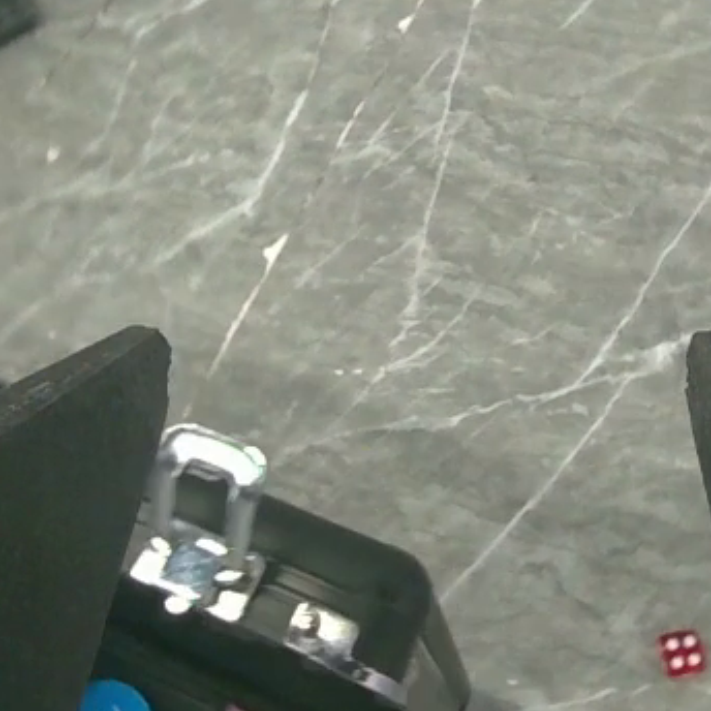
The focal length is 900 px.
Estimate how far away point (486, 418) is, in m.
0.475
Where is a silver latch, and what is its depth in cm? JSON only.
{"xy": [205, 569], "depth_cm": 20.0}
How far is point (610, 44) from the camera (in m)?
0.605
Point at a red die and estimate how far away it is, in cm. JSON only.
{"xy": [681, 643], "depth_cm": 40.7}
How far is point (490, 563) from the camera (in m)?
0.437
